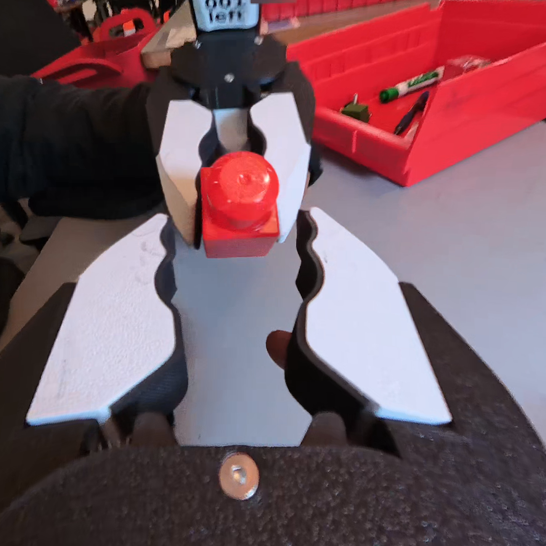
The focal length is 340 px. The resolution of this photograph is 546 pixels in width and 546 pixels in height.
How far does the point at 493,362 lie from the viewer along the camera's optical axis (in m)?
0.221

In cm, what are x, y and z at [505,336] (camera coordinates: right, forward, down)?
(14.1, 23.1, 3.6)

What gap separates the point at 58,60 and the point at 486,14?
0.982m

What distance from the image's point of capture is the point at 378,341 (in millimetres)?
79

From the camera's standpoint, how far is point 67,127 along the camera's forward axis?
0.306 metres

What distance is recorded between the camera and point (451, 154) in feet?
1.111

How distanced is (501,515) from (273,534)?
0.034 meters

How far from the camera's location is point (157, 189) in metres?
0.350

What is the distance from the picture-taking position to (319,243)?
0.108 m

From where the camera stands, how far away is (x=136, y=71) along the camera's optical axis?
669 mm

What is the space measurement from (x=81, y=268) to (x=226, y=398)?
0.187 meters

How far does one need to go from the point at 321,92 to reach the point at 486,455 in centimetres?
46.2

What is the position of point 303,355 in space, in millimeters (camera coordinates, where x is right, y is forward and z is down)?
(6, 75, 17)

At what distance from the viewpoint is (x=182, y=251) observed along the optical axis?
0.996ft

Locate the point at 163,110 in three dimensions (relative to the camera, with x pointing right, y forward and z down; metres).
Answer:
(-0.064, 0.181, -0.095)

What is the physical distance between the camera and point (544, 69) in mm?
325
